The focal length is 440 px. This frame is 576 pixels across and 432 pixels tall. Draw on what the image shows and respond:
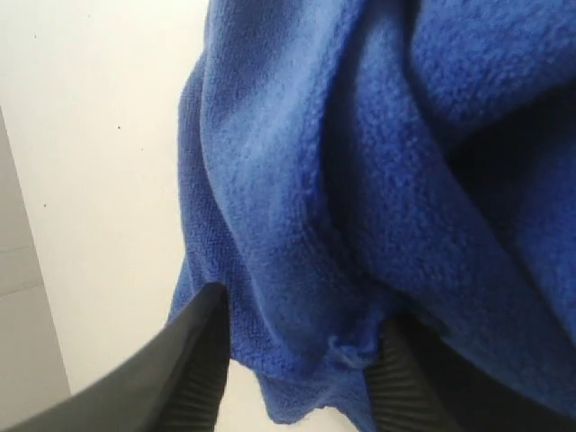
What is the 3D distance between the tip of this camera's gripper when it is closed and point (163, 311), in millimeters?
164

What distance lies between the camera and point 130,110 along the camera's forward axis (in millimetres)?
252

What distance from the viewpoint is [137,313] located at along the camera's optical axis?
0.28 meters

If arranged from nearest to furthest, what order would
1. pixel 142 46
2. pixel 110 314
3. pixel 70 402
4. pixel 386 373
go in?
pixel 70 402 < pixel 386 373 < pixel 142 46 < pixel 110 314

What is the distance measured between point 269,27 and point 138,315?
23.2cm

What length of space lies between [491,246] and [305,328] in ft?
0.15

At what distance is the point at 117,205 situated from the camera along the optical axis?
0.28m

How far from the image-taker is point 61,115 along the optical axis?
0.31 m

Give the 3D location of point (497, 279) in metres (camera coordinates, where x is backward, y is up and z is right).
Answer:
(-0.083, -0.015, 0.039)

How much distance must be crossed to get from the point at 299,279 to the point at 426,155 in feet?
0.12

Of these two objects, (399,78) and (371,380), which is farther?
(371,380)

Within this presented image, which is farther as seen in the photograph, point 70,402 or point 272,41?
point 272,41

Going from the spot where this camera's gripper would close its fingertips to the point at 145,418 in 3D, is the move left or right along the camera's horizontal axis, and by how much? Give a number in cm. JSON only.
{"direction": "left", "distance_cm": 2.1}

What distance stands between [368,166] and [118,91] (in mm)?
216

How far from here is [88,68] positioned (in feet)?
0.91

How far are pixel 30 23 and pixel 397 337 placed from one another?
34.7 centimetres

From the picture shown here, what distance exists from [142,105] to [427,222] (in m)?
0.20

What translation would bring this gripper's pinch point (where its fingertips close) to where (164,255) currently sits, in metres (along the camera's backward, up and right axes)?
(-0.134, -0.002, -0.071)

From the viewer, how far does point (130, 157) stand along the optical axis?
260 millimetres

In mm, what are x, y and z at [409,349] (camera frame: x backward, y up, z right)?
(-82, -28, 23)

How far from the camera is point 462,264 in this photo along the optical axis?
82 millimetres

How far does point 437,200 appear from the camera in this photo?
7.9 cm

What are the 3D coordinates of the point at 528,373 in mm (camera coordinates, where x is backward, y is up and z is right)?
(-88, -35, 48)

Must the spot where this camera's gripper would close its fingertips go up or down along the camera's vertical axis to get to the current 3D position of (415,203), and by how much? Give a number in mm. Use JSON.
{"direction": "up", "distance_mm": 30}

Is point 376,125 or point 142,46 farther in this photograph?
point 142,46

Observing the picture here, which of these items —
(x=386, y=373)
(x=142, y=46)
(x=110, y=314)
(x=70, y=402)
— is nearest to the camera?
(x=70, y=402)

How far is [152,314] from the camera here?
27.1cm
